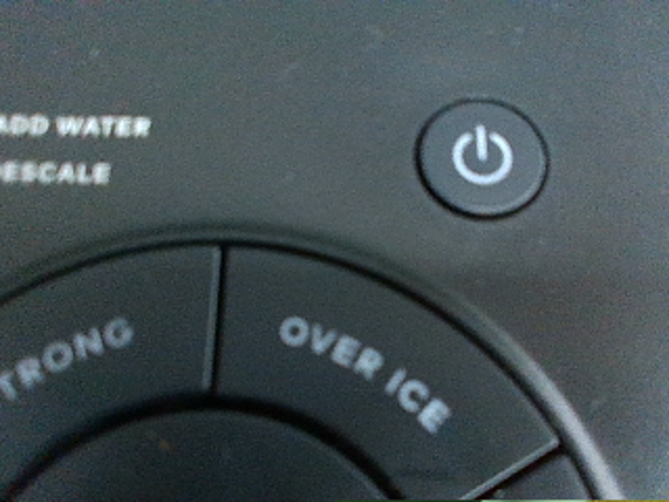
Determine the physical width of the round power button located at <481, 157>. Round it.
My estimate is 1 centimeter.
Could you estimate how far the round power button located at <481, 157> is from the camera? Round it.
6 centimeters from the camera.
